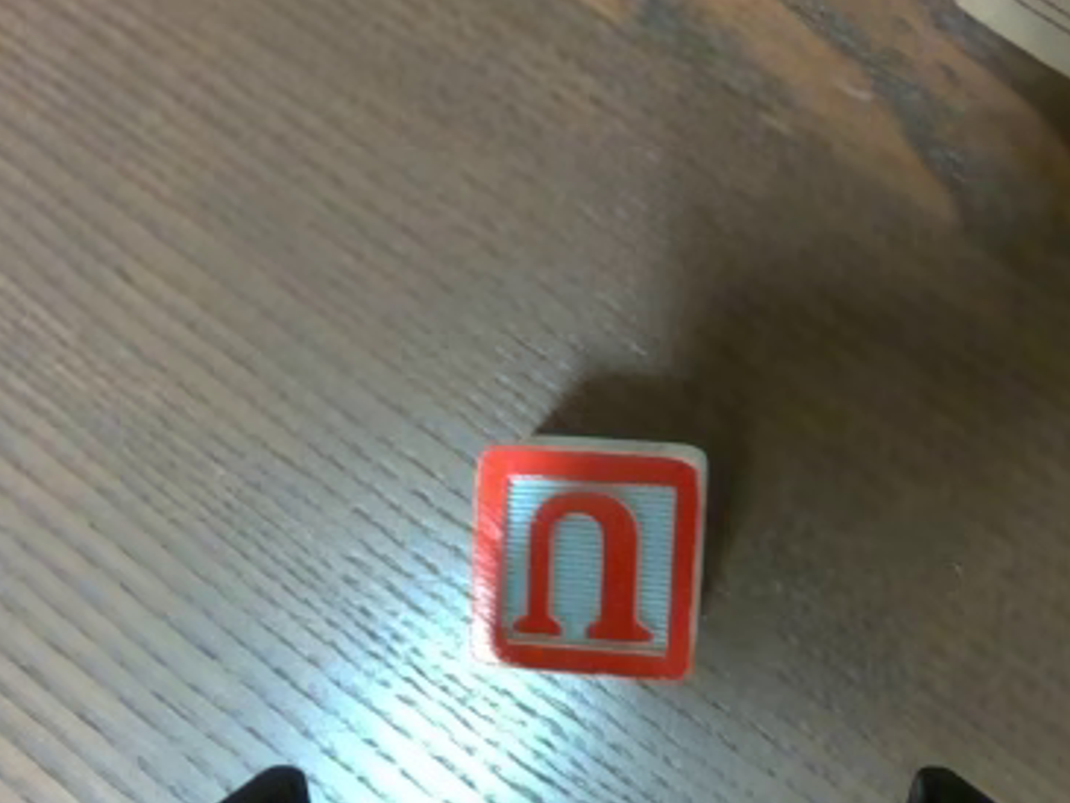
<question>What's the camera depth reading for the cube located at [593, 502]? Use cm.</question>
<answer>Estimated at 12.6 cm.</answer>
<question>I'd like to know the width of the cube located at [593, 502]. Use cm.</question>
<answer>About 3.0 cm.</answer>
